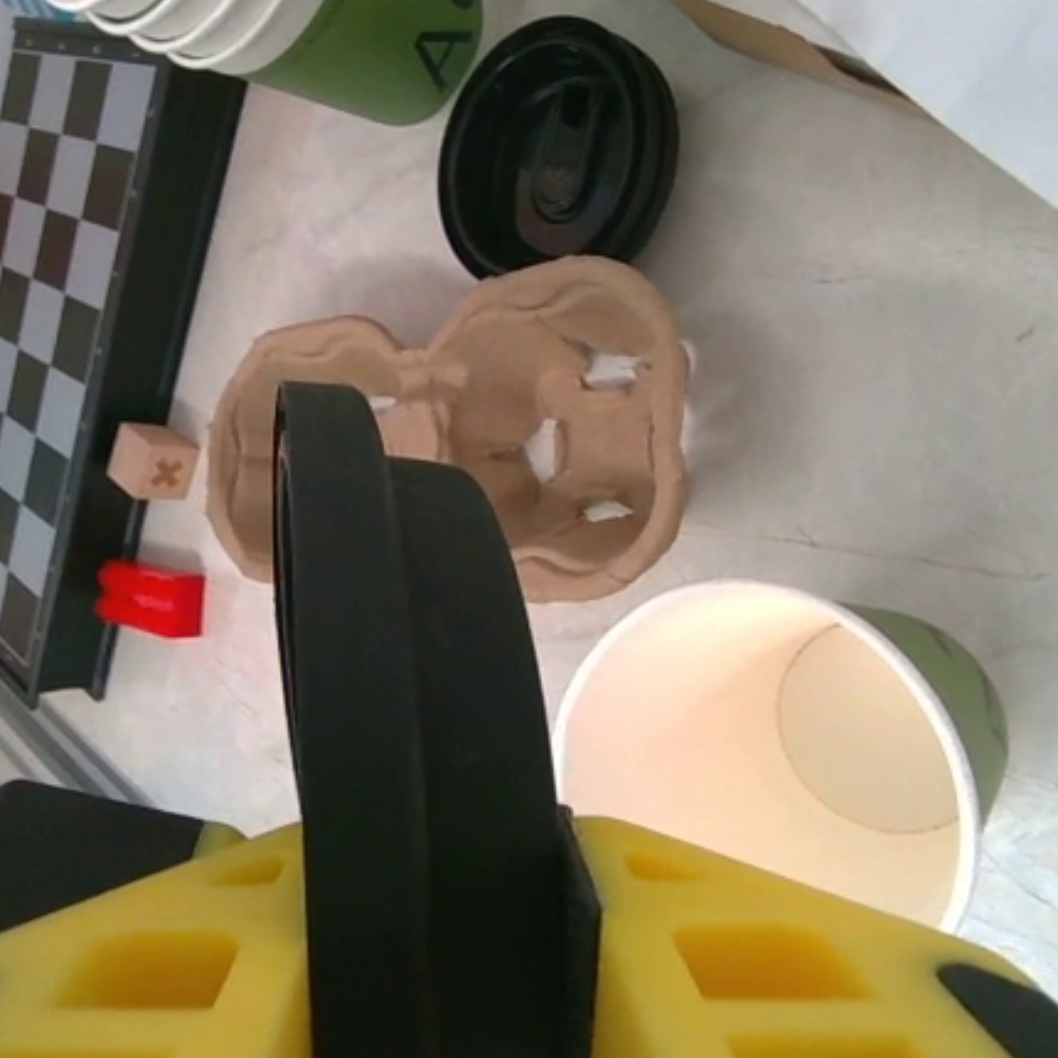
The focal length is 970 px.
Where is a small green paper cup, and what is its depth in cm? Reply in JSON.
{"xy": [786, 759], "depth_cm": 29.8}
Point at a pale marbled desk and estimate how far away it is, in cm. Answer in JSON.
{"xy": [1042, 402], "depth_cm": 25.7}
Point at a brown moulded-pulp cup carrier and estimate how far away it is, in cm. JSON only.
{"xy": [500, 402], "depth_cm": 35.2}
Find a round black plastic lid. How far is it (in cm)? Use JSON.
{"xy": [554, 151], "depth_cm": 33.9}
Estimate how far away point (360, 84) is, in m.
0.350
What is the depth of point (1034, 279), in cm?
25.9
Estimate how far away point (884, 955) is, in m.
0.064
